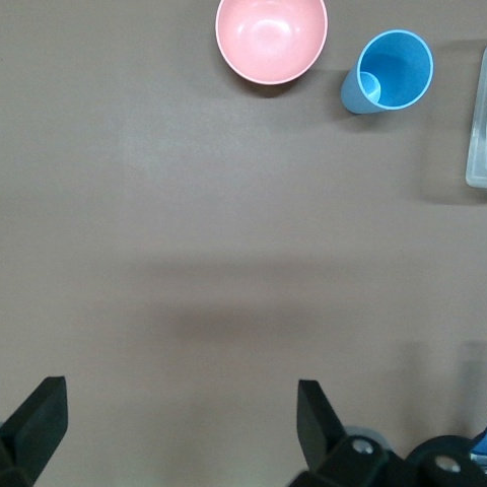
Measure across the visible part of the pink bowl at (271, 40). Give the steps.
True size ≈ 12.9 cm
Opposite edges: (217, 42), (324, 42)
Size in the image = 324 − 217 = 107 px
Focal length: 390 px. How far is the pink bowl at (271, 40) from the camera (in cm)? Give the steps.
Depth = focal length × true size / size in the image = 390 × 12.9 / 107 = 47.0 cm
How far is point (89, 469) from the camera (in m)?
0.623
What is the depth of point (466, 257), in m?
0.560
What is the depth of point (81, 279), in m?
0.575
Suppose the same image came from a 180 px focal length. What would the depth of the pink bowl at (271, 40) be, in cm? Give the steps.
Depth = focal length × true size / size in the image = 180 × 12.9 / 107 = 21.7 cm
